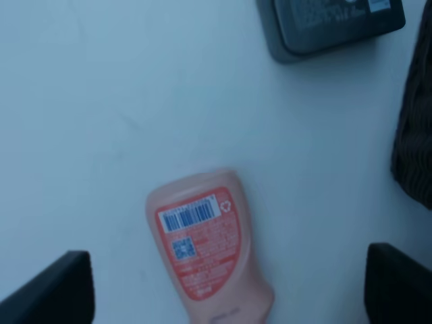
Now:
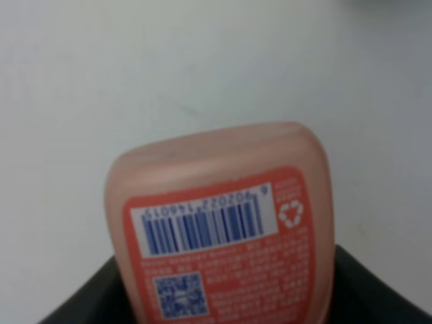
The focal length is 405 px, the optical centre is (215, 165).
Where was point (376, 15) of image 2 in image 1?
[310, 87]
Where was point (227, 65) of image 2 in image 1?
[180, 89]
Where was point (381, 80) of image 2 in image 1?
[301, 141]
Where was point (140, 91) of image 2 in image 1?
[97, 87]
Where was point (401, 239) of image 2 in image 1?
[284, 279]
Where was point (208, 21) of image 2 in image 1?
[173, 48]
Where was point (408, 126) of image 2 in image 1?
[313, 185]
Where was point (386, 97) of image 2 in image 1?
[301, 156]
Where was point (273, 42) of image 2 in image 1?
[223, 83]
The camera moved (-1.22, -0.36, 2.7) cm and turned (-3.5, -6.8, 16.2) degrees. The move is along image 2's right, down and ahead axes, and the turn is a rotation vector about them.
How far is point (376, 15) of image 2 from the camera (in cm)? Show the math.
In image 1: (310, 87)
Lens distortion: small
With the camera's turn undone = (310, 87) rotated by (3.5, 6.8, -16.2) degrees = (333, 27)
Shift in x = 333 − 376 = -43 px
Pixels from centre = 333 − 215 = 118 px
Depth = (focal length × move right − pixels from centre × move ahead) / shift = (405 × (-1.22) − 118 × 2.7) / (-43) = (-494.1 − 318.6) / (-43) = -812.7 / (-43) = 18.9 cm
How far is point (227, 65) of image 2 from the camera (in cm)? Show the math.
In image 1: (180, 89)
Lens distortion: small
With the camera's turn undone = (180, 89) rotated by (3.5, 6.8, -16.2) degrees = (204, 70)
Shift in x = 204 − 227 = -23 px
Pixels from centre = 204 − 215 = -11 px
Depth = (focal length × move right − pixels from centre × move ahead) / shift = (405 × (-1.22) − (-11) × 2.7) / (-23) = (-494.1 − (-29.7)) / (-23) = -464.4 / (-23) = 20.2 cm
